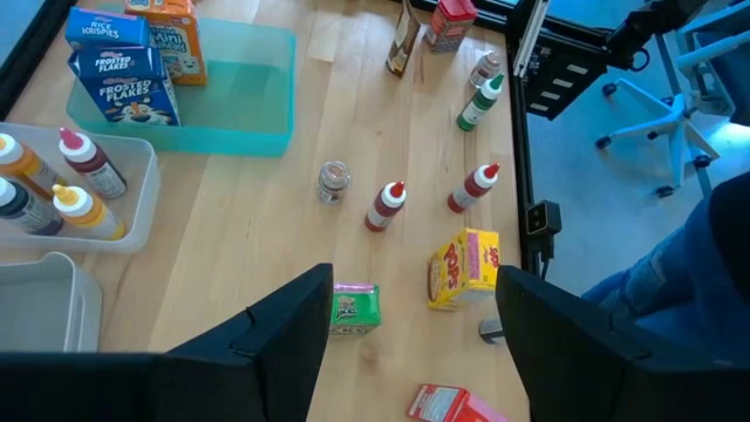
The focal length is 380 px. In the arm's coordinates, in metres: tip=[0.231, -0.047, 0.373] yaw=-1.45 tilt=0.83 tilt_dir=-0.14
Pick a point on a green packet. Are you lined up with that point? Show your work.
Green packet: at (355, 310)
Going straight down, the gripper lands at: (302, 367)
Offset right in the picture: about 0.037 m
Offset up in the picture: about 0.044 m
Picture right, in the arm's axes = (cos(yaw), sin(yaw)) = (cos(-1.45), sin(-1.45)) = (0.121, -0.993)
Picture up, in the arm's axes = (-sin(yaw), cos(yaw)) = (0.993, 0.121)
Move = offset right * picture right + offset up * picture up = 0.037 * (0.121, -0.993) + 0.044 * (0.993, 0.121) = (0.048, -0.031) m
Target = tip + move = (0.231, -0.047) + (0.048, -0.031) = (0.279, -0.078) m
Length of the move = sqrt(0.048^2 + (-0.031)^2) = 0.057 m
Lined up (within 0.02 m)? 0.057 >= 0.02, so no
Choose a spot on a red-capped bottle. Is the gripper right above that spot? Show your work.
Red-capped bottle: at (391, 195)
Going straight down, the gripper lands at: (302, 367)
Offset right in the picture: about 0.081 m
Offset up in the picture: about 0.186 m
Picture right, in the arm's axes = (cos(yaw), sin(yaw)) = (cos(-1.45), sin(-1.45)) = (0.121, -0.993)
Picture up, in the arm's axes = (-sin(yaw), cos(yaw)) = (0.993, 0.121)
Move = offset right * picture right + offset up * picture up = 0.081 * (0.121, -0.993) + 0.186 * (0.993, 0.121) = (0.194, -0.058) m
Target = tip + move = (0.231, -0.047) + (0.194, -0.058) = (0.425, -0.105) m
Length of the move = sqrt(0.194^2 + (-0.058)^2) = 0.202 m
Lined up (within 0.02 m)? 0.202 >= 0.02, so no
